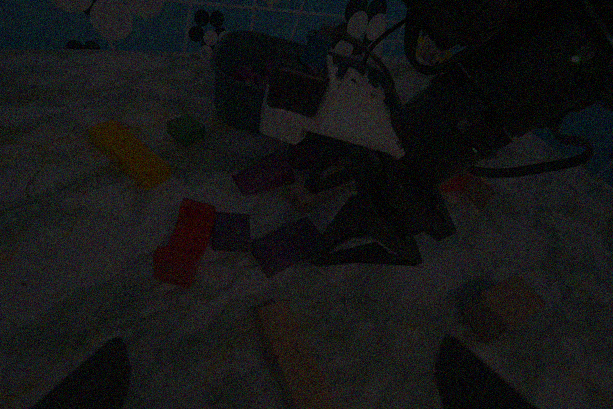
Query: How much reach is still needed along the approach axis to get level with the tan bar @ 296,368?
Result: 6.6 centimetres
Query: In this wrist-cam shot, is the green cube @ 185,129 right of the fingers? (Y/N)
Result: N
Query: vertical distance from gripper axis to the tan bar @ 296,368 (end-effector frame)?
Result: Down: 10.8 centimetres
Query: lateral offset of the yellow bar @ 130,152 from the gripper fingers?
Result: Left: 14.2 centimetres
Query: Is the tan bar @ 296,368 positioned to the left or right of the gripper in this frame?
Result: Right
